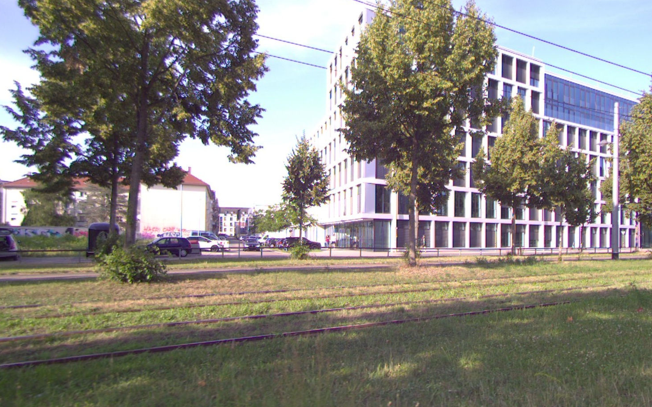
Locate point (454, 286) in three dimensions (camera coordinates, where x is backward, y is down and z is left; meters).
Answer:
(-11.07, 2.07, -3.33)

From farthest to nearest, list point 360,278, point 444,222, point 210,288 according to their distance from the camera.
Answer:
point 444,222 → point 360,278 → point 210,288

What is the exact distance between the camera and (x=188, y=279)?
12.4m

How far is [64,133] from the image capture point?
2053cm

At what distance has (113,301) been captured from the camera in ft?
28.9

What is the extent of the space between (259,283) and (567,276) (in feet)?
32.6

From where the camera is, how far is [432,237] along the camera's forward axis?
4845 cm

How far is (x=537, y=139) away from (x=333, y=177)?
2506 cm

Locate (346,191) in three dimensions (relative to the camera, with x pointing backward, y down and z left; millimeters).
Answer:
(-49112, -1266, -2384)

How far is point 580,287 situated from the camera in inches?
439

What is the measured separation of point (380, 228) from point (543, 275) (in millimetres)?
30787

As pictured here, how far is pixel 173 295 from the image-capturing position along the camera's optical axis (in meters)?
9.76

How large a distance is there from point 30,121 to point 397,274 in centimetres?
1835

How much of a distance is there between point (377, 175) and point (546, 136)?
54.3 ft

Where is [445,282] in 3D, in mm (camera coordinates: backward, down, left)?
(-12152, 2147, -3398)

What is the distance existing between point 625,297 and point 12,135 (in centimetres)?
2371

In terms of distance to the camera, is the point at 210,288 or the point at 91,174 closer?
the point at 210,288

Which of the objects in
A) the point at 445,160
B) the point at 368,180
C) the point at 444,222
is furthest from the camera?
the point at 444,222

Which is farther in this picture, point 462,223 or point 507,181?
point 462,223

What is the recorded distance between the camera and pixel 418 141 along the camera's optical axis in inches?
778

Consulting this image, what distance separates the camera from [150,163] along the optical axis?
77.0 ft

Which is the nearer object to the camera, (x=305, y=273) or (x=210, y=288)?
(x=210, y=288)

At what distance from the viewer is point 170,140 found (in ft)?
74.6
